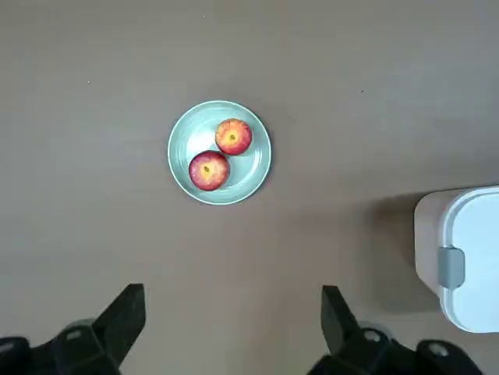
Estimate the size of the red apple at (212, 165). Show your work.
Actual size: about 7.4 cm
Edges: (194, 184), (223, 155)
Apparent size = sqrt((223 - 194)^2 + (184 - 155)^2) = 41 px
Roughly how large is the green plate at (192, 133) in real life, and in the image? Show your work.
Actual size: about 19.9 cm
Edges: (219, 101), (219, 204)
Apparent size = 204 - 101 = 103 px
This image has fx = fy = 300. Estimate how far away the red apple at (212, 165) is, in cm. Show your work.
Depth = focal length * actual size / apparent size = 300 * 7.4 / 41 = 54.1 cm
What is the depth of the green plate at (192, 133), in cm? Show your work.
Depth = focal length * actual size / apparent size = 300 * 19.9 / 103 = 58.0 cm
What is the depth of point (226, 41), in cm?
58.3
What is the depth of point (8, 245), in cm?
63.9
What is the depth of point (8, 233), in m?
0.636
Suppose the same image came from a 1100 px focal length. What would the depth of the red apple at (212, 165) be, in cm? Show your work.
Depth = focal length * actual size / apparent size = 1100 * 7.4 / 41 = 198.5 cm
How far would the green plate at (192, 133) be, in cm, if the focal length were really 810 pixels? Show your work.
Depth = focal length * actual size / apparent size = 810 * 19.9 / 103 = 156.5 cm
